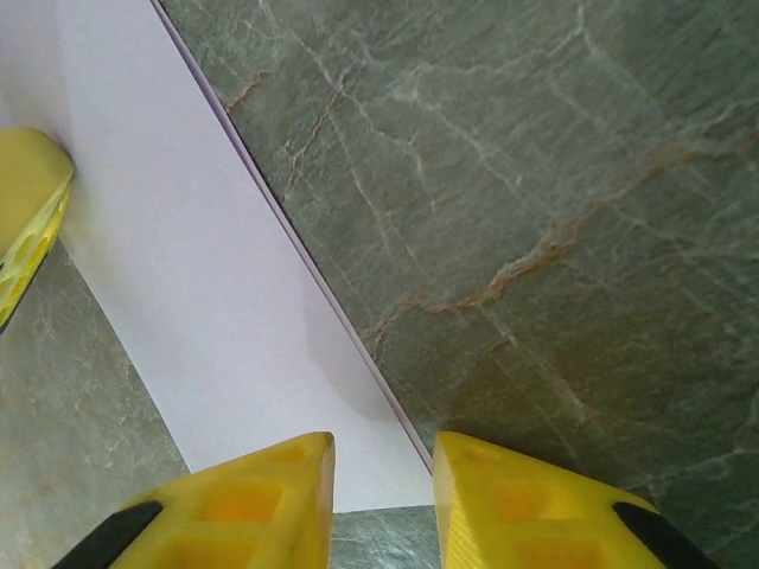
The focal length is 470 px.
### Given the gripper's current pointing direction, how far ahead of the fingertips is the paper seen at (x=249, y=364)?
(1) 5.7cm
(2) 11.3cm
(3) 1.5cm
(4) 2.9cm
4

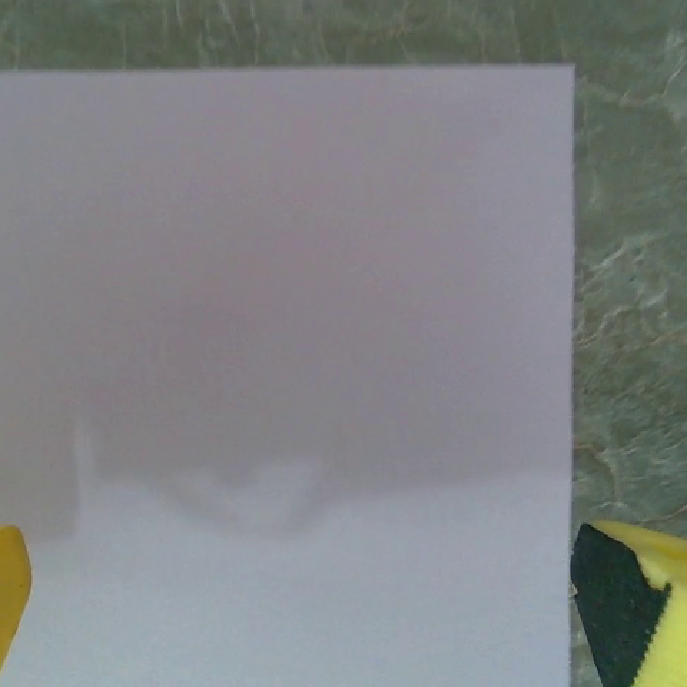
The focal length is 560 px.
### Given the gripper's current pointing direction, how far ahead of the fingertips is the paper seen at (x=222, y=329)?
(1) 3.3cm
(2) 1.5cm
1

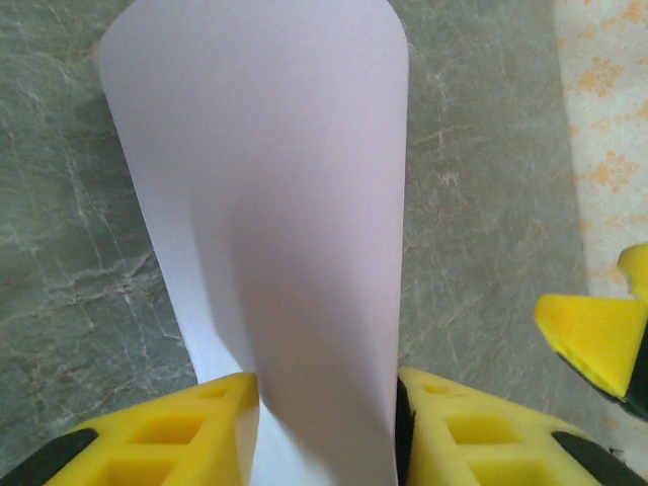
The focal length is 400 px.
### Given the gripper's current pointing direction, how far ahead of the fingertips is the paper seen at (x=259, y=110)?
1.3cm

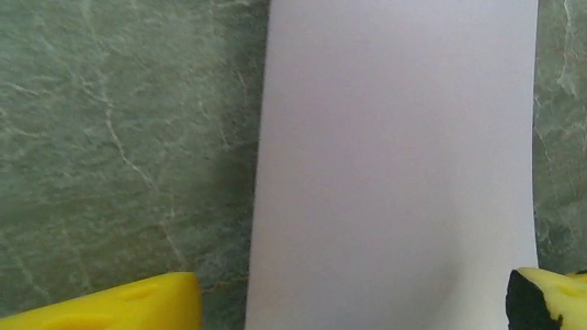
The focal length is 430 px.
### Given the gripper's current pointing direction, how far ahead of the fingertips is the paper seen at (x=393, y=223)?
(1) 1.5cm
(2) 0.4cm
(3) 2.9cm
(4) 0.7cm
3

